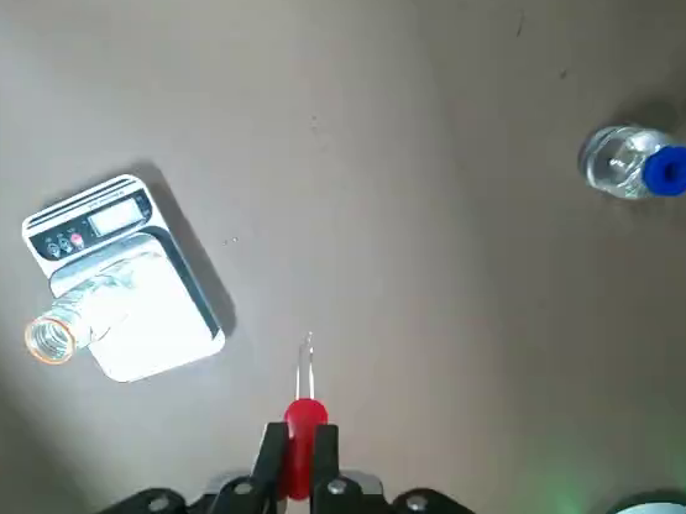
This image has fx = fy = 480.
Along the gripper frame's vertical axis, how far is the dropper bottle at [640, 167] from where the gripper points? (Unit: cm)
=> up: 11.4 centimetres
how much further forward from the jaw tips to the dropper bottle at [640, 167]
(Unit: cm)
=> 21.4 centimetres
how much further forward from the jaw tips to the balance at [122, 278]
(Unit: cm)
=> 32.1 centimetres
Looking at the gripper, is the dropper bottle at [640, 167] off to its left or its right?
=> right
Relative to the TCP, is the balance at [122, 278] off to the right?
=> no
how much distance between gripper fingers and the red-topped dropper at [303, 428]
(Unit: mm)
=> 6 millimetres
